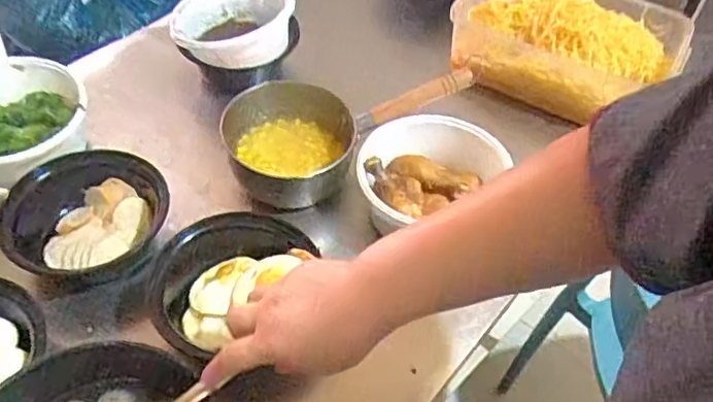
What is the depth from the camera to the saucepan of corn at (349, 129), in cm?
75.5
